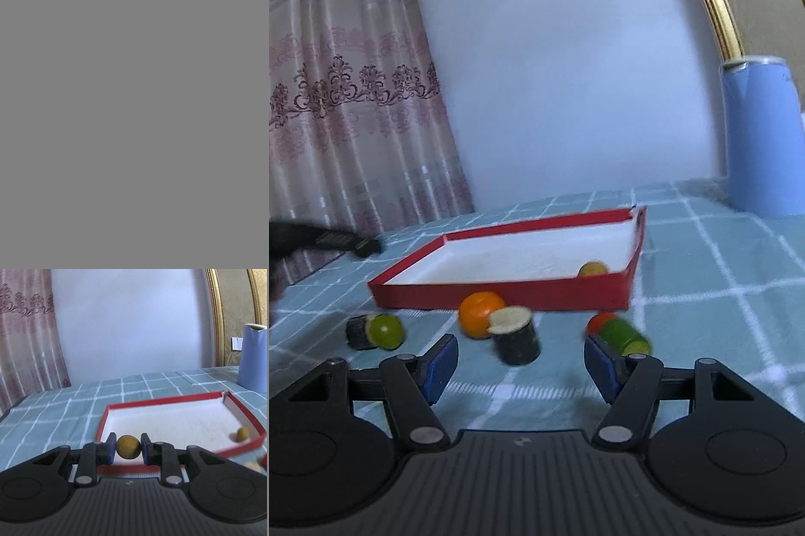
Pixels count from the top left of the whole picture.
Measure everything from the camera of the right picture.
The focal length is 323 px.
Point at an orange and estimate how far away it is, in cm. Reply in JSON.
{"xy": [479, 319], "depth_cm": 26.2}
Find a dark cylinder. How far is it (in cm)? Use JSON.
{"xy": [517, 335], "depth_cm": 21.9}
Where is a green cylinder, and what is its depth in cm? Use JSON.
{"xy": [624, 336], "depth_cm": 18.6}
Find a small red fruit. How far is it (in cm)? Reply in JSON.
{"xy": [600, 321], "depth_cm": 21.9}
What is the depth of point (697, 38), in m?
0.742
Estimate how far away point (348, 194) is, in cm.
112.0
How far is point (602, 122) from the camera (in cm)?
106.7
